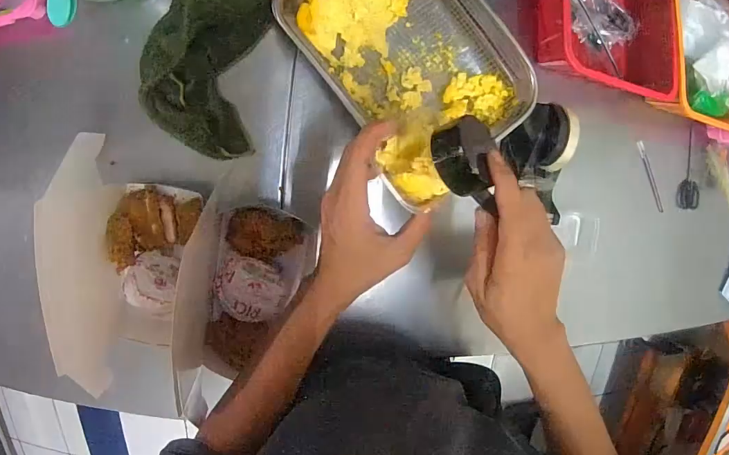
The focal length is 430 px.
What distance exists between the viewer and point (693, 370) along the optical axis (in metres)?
1.213

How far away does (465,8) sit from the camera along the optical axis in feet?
1.513

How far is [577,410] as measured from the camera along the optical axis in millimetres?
332

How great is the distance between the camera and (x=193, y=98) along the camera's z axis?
442 millimetres

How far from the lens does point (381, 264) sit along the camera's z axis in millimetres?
353

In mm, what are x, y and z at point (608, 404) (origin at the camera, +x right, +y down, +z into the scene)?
(1150, 848, 1661)

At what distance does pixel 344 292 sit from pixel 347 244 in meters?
0.044

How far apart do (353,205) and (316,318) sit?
0.346ft

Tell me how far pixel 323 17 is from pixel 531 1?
295 millimetres

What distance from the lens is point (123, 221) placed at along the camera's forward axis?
417 millimetres

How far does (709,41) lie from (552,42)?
0.315 m

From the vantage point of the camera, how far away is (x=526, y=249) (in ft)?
0.965

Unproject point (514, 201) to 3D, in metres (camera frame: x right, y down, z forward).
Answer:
(0.105, -0.019, 0.286)

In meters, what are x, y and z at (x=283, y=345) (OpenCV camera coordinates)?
(-0.071, 0.102, 0.358)

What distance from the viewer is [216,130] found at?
1.501 feet

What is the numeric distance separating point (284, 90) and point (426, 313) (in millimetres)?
335

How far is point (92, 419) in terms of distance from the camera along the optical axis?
1345 millimetres
